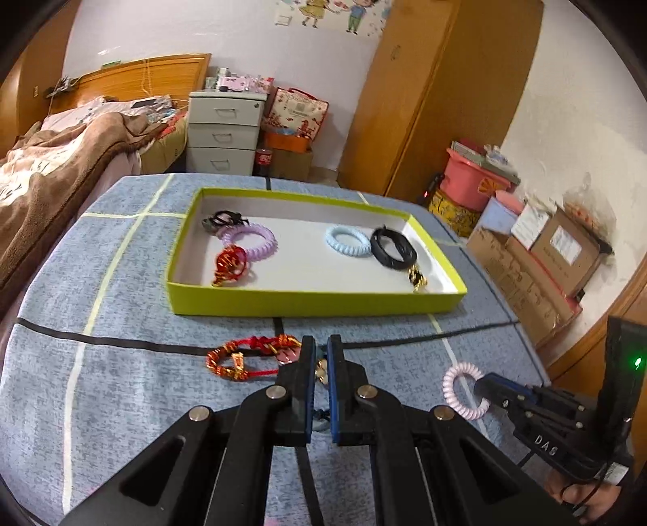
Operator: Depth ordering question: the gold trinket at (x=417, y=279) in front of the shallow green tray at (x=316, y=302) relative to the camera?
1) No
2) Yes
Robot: 1)
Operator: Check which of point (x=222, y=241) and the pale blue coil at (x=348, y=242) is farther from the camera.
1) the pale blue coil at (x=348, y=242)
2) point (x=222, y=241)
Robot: 1)
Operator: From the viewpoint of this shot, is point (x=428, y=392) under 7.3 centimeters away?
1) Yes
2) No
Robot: 2)
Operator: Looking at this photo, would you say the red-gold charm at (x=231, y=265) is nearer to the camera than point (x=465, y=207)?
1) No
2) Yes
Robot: 2)
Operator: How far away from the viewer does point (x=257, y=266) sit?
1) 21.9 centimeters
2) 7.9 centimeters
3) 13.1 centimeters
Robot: 1)
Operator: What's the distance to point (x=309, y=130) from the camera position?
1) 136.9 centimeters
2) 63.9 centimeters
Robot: 1)
